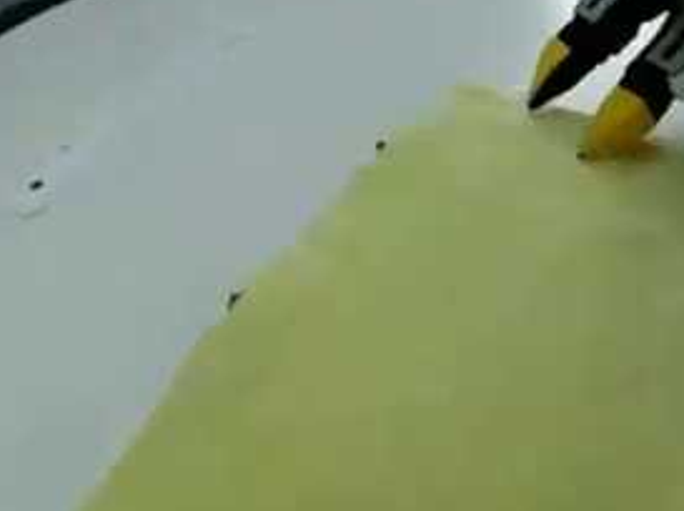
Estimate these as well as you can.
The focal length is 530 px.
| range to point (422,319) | 19 cm |
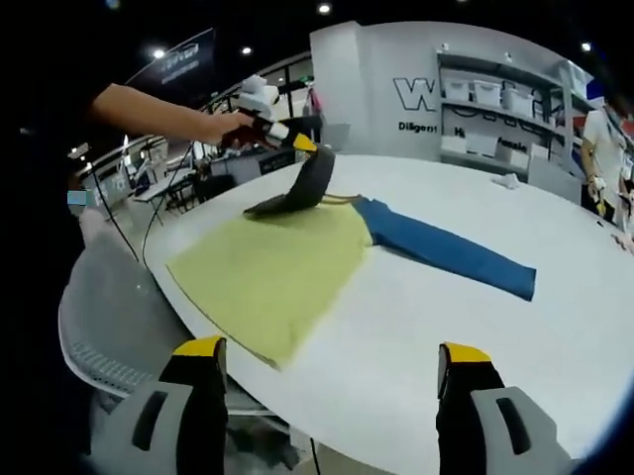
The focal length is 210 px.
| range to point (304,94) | 308 cm |
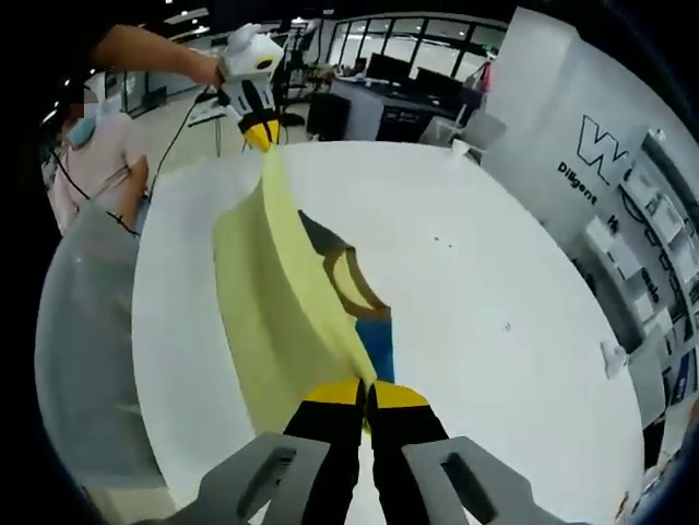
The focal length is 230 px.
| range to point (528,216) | 70 cm |
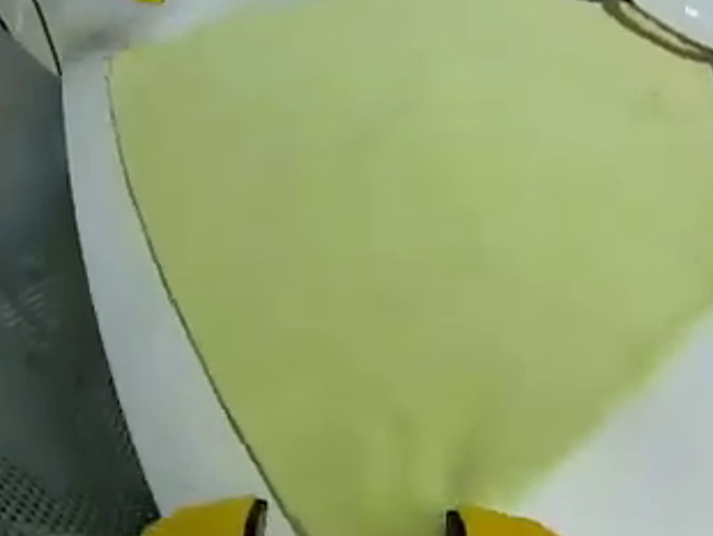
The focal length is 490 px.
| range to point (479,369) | 16 cm |
